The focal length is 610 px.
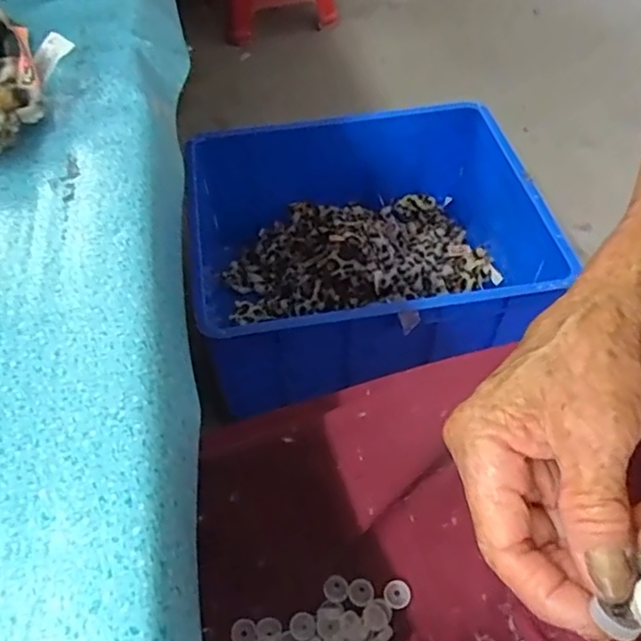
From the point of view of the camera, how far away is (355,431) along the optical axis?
0.411 meters

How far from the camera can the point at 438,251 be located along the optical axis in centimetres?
128.1

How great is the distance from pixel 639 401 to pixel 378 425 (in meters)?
0.212

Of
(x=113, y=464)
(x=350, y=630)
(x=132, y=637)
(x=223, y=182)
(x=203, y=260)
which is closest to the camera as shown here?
(x=132, y=637)

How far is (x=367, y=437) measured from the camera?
0.407 meters

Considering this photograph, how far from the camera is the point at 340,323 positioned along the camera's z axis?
88.5 centimetres

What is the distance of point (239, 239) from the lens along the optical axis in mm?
1275

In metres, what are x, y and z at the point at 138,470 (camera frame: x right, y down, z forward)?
(-0.073, 0.060, 0.243)

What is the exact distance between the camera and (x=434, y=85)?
184.1cm

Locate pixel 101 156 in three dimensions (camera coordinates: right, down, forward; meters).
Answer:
(-0.131, -0.098, 0.365)

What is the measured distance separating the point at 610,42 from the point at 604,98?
9.86 inches

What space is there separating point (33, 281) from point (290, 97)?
1.792 m

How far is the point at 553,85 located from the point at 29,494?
6.180ft

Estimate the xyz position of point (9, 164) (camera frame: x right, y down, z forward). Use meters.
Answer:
(-0.180, -0.091, 0.354)

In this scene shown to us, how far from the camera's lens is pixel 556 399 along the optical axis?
0.710 feet

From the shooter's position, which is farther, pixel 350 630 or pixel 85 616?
pixel 350 630

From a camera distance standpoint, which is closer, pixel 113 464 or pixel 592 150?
pixel 113 464

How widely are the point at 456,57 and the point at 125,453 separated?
1888 millimetres

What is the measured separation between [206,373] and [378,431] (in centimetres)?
51.6

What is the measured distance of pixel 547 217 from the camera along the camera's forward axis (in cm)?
96.9

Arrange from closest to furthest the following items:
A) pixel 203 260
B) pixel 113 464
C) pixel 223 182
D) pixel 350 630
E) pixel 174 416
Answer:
pixel 113 464 < pixel 174 416 < pixel 350 630 < pixel 223 182 < pixel 203 260

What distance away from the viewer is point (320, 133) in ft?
3.784

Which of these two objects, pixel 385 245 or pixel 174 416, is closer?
pixel 174 416
